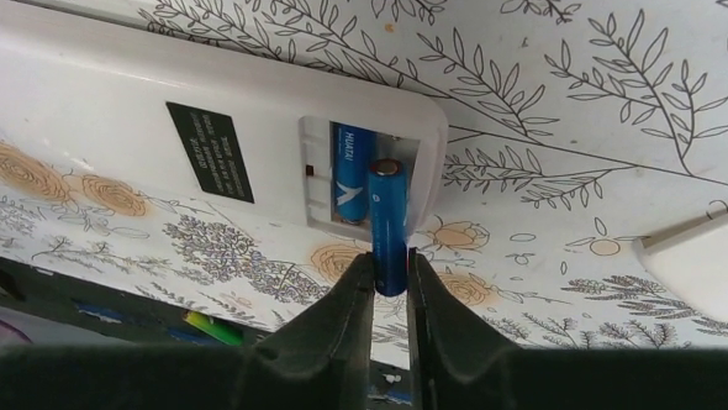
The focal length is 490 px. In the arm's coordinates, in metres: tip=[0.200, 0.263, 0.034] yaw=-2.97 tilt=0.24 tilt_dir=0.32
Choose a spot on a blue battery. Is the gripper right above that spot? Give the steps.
Blue battery: at (388, 174)
Spot straight below the gripper: (390, 264)
Gap right in the image ≈ -0.001 m
Gap up in the image ≈ 0.040 m
Image right, in the arm's axes = (cos(yaw), sin(yaw)) = (cos(-2.97), sin(-2.97)) = (-0.985, -0.171)
Image up, in the arm's axes = (-sin(yaw), cos(yaw)) = (0.171, -0.985)
Move = gap right * image right + gap up * image up = -0.001 * (-0.985, -0.171) + 0.040 * (0.171, -0.985) = (0.008, -0.039) m
New position = tip + move = (0.200, 0.263) + (0.008, -0.039) = (0.208, 0.224) m
Length of the move = sqrt(0.008^2 + (-0.039)^2) = 0.040 m
Lined up (within 0.02 m)? 0.040 >= 0.02, so no
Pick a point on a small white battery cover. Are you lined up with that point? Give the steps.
Small white battery cover: at (724, 264)
Spot straight below the gripper: (390, 264)
Gap right in the image ≈ 0.094 m
Gap up in the image ≈ 0.010 m
Image right, in the arm's axes = (cos(yaw), sin(yaw)) = (cos(-2.97), sin(-2.97)) = (-0.985, -0.171)
Image up, in the arm's axes = (-sin(yaw), cos(yaw)) = (0.171, -0.985)
Move = gap right * image right + gap up * image up = 0.094 * (-0.985, -0.171) + 0.010 * (0.171, -0.985) = (-0.091, -0.026) m
New position = tip + move = (0.200, 0.263) + (-0.091, -0.026) = (0.109, 0.237) m
Length of the move = sqrt((-0.091)^2 + (-0.026)^2) = 0.095 m
Lined up (within 0.02 m)? 0.095 >= 0.02, so no
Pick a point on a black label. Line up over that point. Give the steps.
Black label: at (206, 131)
Spot straight below the gripper: (390, 264)
Gap right in the image ≈ -0.048 m
Gap up in the image ≈ 0.044 m
Image right, in the arm's axes = (cos(yaw), sin(yaw)) = (cos(-2.97), sin(-2.97)) = (-0.985, -0.171)
Image up, in the arm's axes = (-sin(yaw), cos(yaw)) = (0.171, -0.985)
Move = gap right * image right + gap up * image up = -0.048 * (-0.985, -0.171) + 0.044 * (0.171, -0.985) = (0.055, -0.035) m
New position = tip + move = (0.200, 0.263) + (0.055, -0.035) = (0.255, 0.228) m
Length of the move = sqrt(0.055^2 + (-0.035)^2) = 0.065 m
Lined up before moving (within 0.02 m)? 0.065 >= 0.02, so no
